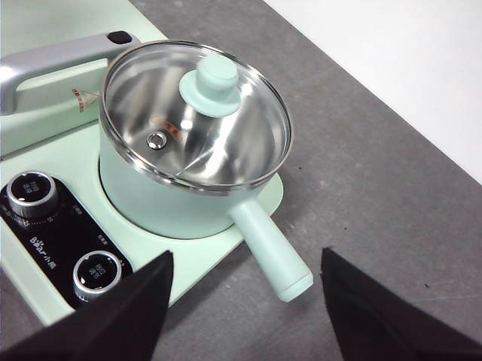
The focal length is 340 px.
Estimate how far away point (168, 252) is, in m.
0.126
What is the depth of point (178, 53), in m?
0.305
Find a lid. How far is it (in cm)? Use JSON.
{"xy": [218, 137], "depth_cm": 31.6}
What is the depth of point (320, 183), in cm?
48.8
